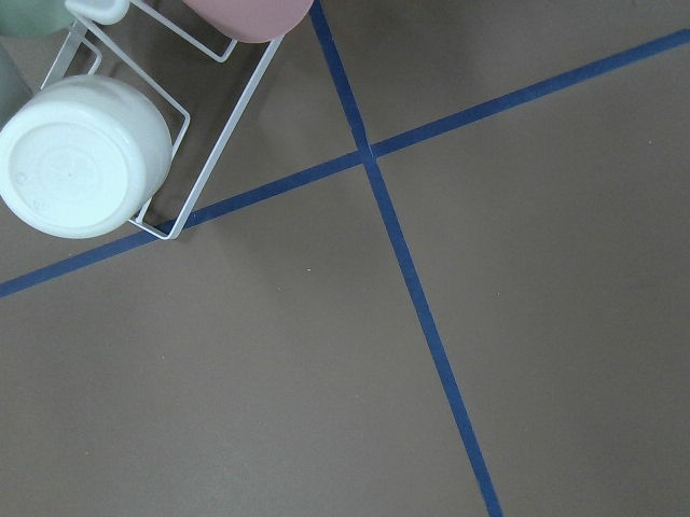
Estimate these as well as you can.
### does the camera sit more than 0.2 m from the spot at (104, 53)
yes

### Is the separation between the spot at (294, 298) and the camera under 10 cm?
no

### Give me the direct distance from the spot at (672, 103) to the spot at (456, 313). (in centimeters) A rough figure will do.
21 cm

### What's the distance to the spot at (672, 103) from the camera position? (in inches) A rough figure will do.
14 in

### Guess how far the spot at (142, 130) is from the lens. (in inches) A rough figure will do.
9 in

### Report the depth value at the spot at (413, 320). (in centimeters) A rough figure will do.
36 cm

